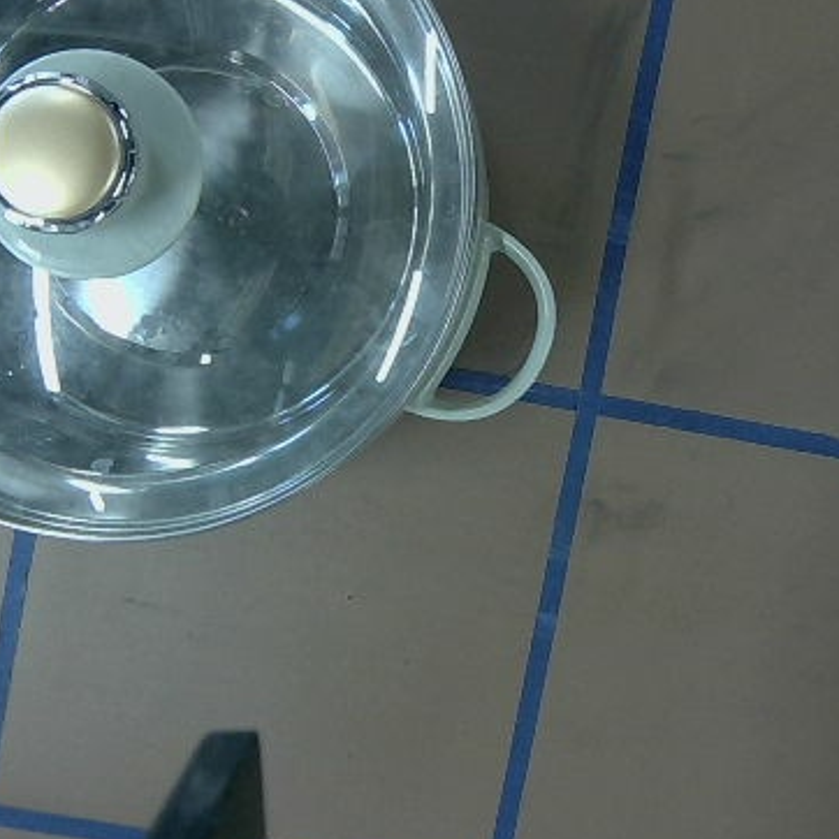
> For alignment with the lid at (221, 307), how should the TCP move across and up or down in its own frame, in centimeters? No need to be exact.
left 13 centimeters; up 5 centimeters
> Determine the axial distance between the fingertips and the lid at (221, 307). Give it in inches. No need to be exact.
11 inches
